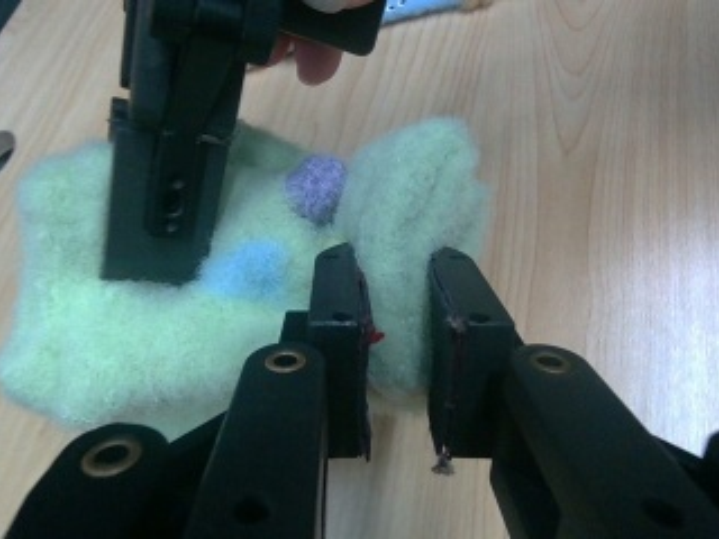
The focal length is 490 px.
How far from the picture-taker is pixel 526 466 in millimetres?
68

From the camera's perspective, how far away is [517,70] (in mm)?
247

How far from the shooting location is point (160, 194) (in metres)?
0.09

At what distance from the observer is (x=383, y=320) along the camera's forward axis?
0.09 meters

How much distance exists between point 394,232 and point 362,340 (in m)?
0.03

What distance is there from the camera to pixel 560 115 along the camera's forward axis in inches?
9.03

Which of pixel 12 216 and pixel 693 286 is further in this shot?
pixel 12 216

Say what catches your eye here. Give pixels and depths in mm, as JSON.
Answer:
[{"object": "fuzzy green sock", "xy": [205, 313], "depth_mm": 96}]

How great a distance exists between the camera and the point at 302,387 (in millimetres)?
62

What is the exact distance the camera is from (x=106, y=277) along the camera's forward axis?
9.8 cm

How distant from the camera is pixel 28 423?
0.24 meters

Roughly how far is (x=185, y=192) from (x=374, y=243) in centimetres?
3.8

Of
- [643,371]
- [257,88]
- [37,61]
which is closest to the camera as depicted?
[643,371]

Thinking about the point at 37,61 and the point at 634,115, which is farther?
the point at 37,61

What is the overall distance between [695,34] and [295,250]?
23.4 cm

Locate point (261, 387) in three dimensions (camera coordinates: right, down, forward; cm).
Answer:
(-1.3, 1.5, 6.2)

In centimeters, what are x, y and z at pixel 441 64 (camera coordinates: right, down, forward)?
(4.4, -11.0, 26.2)
